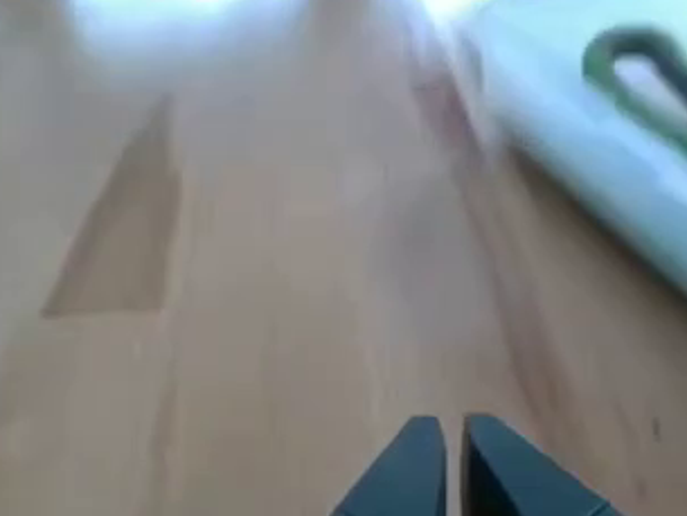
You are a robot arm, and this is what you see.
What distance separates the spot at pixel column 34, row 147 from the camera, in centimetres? 28.5 centimetres
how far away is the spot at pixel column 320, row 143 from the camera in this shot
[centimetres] 26.4 centimetres
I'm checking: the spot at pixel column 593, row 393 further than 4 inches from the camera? yes
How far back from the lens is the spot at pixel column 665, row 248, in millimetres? 185 millimetres
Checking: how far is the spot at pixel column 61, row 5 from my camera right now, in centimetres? 40.4 centimetres
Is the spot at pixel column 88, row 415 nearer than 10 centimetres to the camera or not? no
